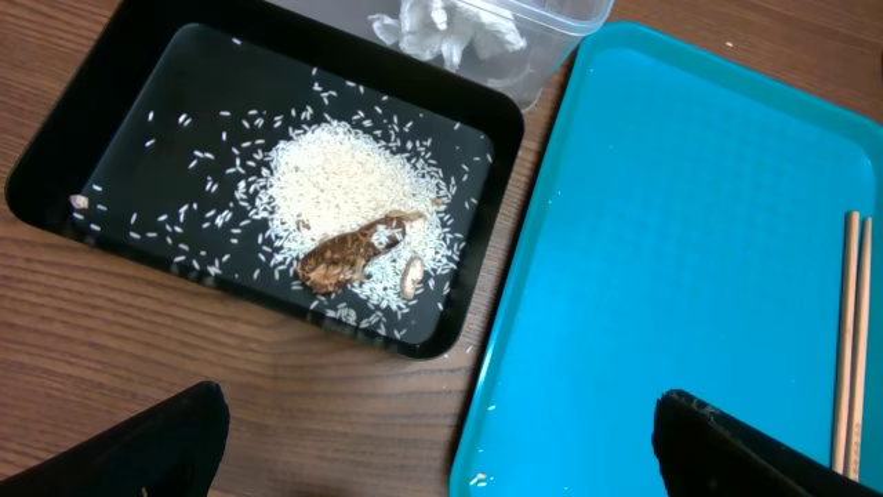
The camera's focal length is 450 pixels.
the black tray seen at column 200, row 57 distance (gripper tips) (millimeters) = 328
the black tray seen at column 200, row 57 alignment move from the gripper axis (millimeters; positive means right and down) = [-173, -56]
